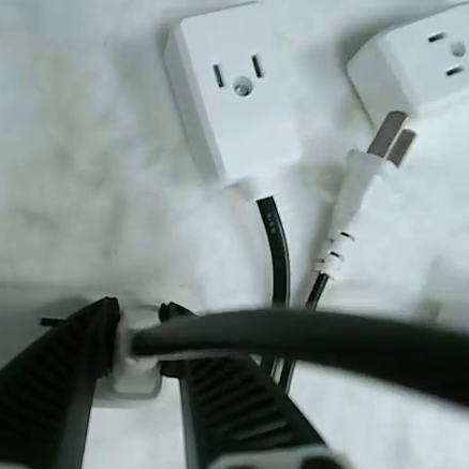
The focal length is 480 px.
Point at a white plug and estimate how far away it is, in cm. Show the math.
Pixel: (424, 64)
Opposite edges: (414, 21), (444, 106)
Size in the image = sqrt((444 - 414)**2 + (106 - 21)**2) = 90 px
True size ~ 2.8 cm
Distance from the camera = focal length * true size / size in the image = 480 * 2.8 / 90 = 14.9 cm
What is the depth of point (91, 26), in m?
0.151
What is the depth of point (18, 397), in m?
0.097
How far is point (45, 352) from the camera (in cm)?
11.1
